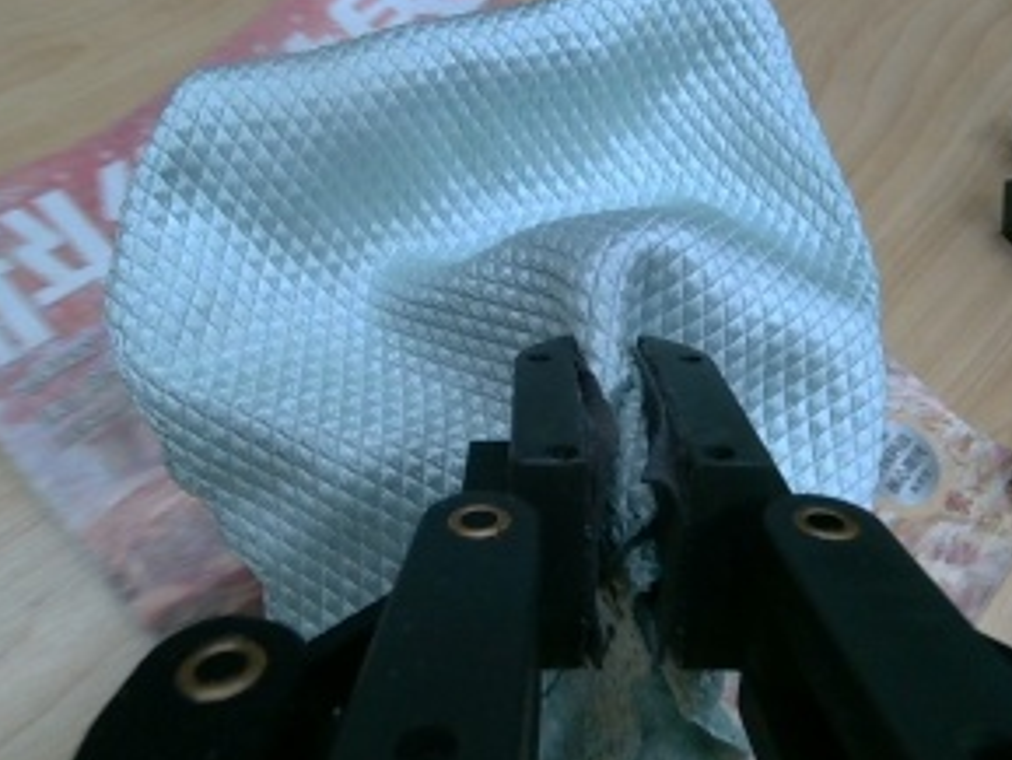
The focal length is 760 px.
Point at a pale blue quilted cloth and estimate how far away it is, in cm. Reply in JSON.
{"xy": [491, 236], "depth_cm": 14.2}
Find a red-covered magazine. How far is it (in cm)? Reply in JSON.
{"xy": [15, 306], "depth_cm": 19.3}
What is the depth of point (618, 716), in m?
0.09
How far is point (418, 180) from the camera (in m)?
0.14
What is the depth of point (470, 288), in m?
0.13
